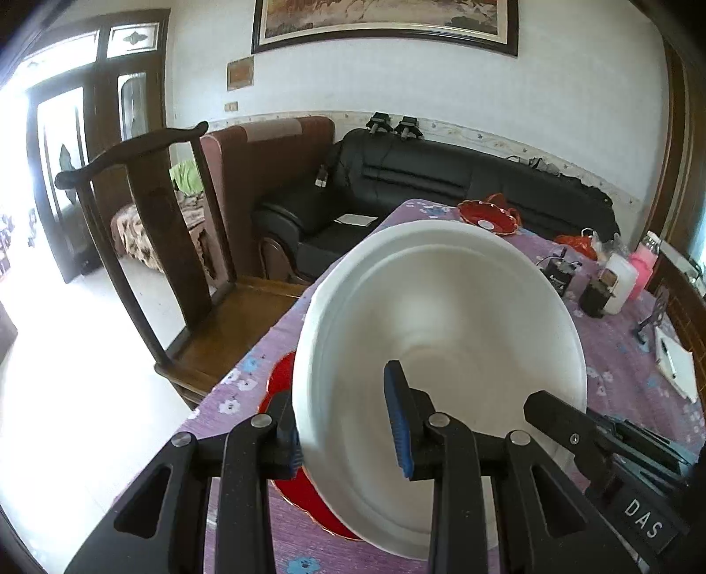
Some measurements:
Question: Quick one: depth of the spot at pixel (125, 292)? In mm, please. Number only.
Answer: 410

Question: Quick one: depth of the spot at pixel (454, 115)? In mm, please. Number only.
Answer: 1307

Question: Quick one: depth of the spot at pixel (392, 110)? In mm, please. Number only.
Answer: 1436

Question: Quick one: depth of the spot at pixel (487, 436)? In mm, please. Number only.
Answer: 73

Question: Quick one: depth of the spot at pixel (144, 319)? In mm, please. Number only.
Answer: 466

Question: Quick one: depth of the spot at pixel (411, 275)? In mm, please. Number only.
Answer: 128

